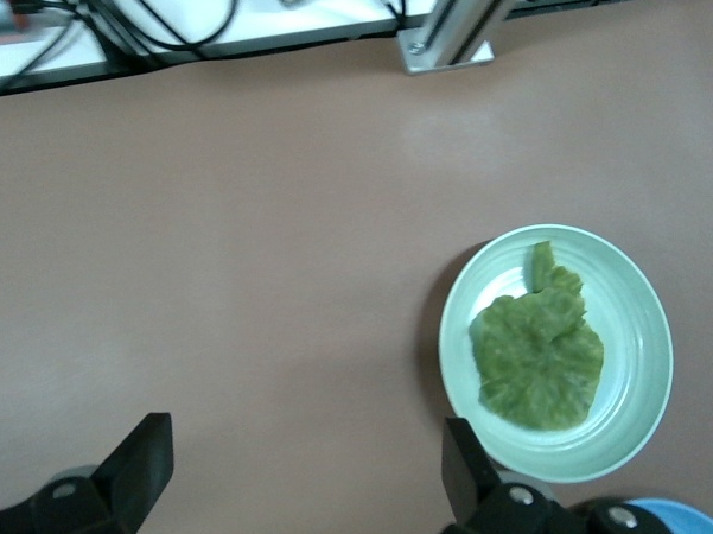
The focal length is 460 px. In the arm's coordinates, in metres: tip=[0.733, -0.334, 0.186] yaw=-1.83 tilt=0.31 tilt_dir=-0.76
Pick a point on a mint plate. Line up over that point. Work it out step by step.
Mint plate: at (642, 319)
Going straight down, the gripper lands at: (287, 392)
Error right in the picture: about 0.294 m
Error up in the picture: about 0.050 m
Picture right, in the arm's axes = (cos(yaw), sin(yaw)) = (cos(-1.83), sin(-1.83)) = (-0.256, -0.967)
Picture up, in the arm's axes = (-sin(yaw), cos(yaw)) = (0.967, -0.256)
Move = error right * picture right + error up * picture up = 0.294 * (-0.256, -0.967) + 0.050 * (0.967, -0.256) = (-0.027, -0.297) m
Target = tip + move = (0.733, -0.334) + (-0.027, -0.297) = (0.706, -0.631) m
Length of the move = sqrt((-0.027)^2 + (-0.297)^2) = 0.298 m
Lined up to begin with (within 0.02 m)? 0.298 >= 0.02, so no
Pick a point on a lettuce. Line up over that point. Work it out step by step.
Lettuce: at (538, 355)
Going straight down, the gripper lands at: (287, 392)
Error right in the picture: about 0.198 m
Error up in the picture: about 0.022 m
Picture right, in the arm's axes = (cos(yaw), sin(yaw)) = (cos(-1.83), sin(-1.83)) = (-0.256, -0.967)
Picture up, in the arm's axes = (-sin(yaw), cos(yaw)) = (0.967, -0.256)
Move = error right * picture right + error up * picture up = 0.198 * (-0.256, -0.967) + 0.022 * (0.967, -0.256) = (-0.029, -0.197) m
Target = tip + move = (0.733, -0.334) + (-0.029, -0.197) = (0.704, -0.531) m
Length of the move = sqrt((-0.029)^2 + (-0.197)^2) = 0.199 m
Lined up to begin with (within 0.02 m)? 0.199 >= 0.02, so no
